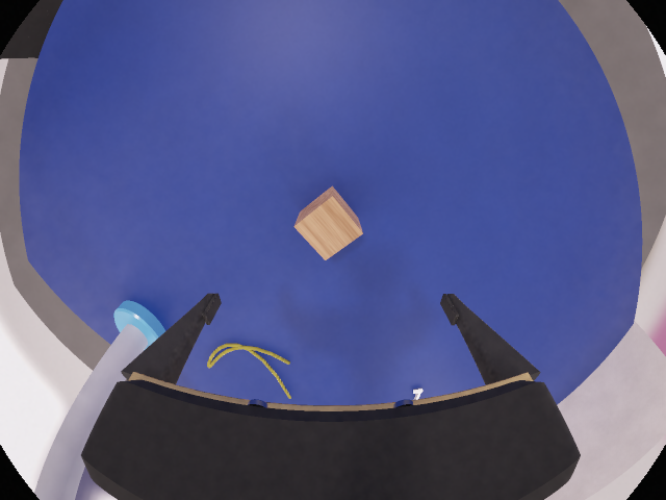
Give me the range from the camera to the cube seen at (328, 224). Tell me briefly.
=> Roughly 158 millimetres.
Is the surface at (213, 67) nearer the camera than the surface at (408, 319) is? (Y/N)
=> Y
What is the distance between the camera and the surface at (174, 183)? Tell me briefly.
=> 173 millimetres.
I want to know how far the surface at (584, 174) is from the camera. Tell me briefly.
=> It's roughly 161 millimetres from the lens.
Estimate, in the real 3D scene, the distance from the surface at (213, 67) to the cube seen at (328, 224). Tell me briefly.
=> About 156 millimetres, straight-line.
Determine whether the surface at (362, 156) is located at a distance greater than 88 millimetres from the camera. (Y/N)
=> Y
